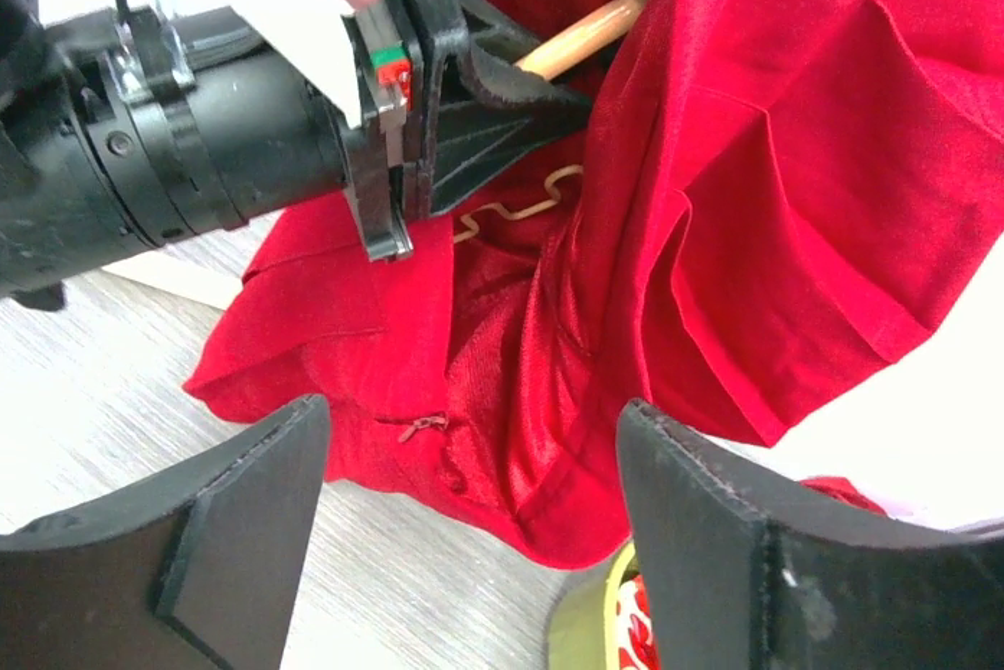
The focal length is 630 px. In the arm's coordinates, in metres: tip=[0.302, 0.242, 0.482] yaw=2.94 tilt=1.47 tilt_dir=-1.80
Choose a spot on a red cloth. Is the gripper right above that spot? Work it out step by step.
Red cloth: pixel (837, 121)
Spot straight below the gripper: (313, 653)
Gap right in the picture ≈ 0.144 m
Gap up in the picture ≈ 0.136 m
Picture right, in the arm's axes = (cos(yaw), sin(yaw)) = (cos(2.94), sin(2.94)) = (-0.980, 0.200)
Picture up, in the arm's axes = (-sin(yaw), cos(yaw)) = (-0.200, -0.980)
Move = gap right × picture right + gap up × picture up = 0.144 × (-0.980, 0.200) + 0.136 × (-0.200, -0.980) = (-0.168, -0.104) m
Goal = tip + move = (0.302, 0.242) + (-0.168, -0.104) = (0.134, 0.138) m
Length of the move = √((-0.168)² + (-0.104)²) = 0.198 m
Lined up (within 0.02 m)? 0.198 ≥ 0.02, so no
